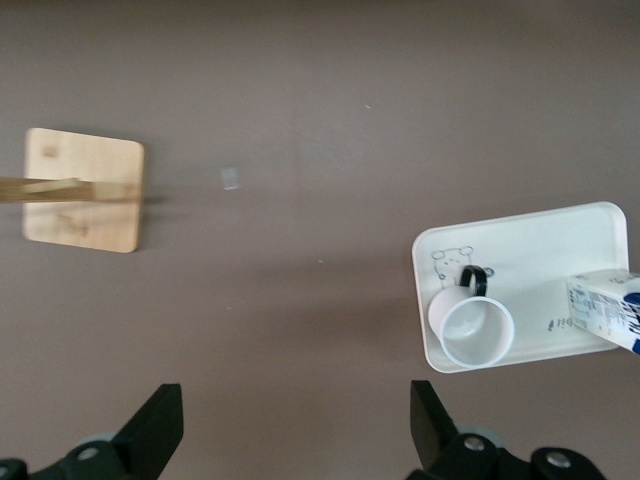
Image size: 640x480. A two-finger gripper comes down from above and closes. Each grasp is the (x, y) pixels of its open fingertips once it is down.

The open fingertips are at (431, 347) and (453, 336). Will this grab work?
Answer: Yes

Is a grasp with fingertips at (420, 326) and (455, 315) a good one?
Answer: Yes

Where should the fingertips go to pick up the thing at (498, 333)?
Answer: [[480, 308], [503, 298]]

